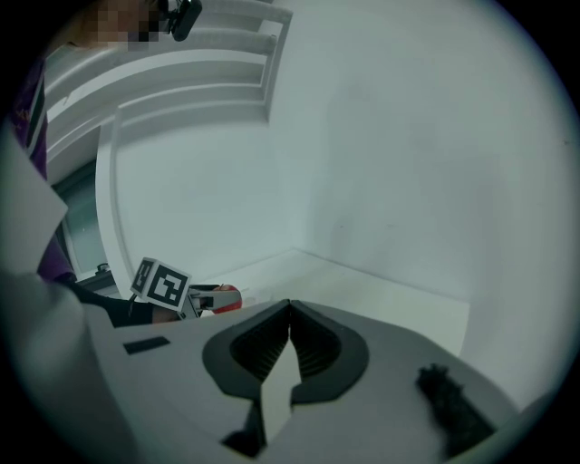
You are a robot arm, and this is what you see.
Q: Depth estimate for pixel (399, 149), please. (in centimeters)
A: Somewhere near 24.4 cm.
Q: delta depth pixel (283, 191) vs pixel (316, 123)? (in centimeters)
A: I'd say 36.4 cm.
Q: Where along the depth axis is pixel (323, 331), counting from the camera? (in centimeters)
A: Around 6.4 cm.
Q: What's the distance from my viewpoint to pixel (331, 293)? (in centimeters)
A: 37.8 cm from the camera.
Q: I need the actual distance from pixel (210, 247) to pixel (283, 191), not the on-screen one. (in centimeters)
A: About 51.1 cm apart.
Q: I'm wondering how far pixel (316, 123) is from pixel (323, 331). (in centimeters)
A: Straight line: 58.7 cm.
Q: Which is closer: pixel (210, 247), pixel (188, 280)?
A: Pixel (188, 280) sits closer.
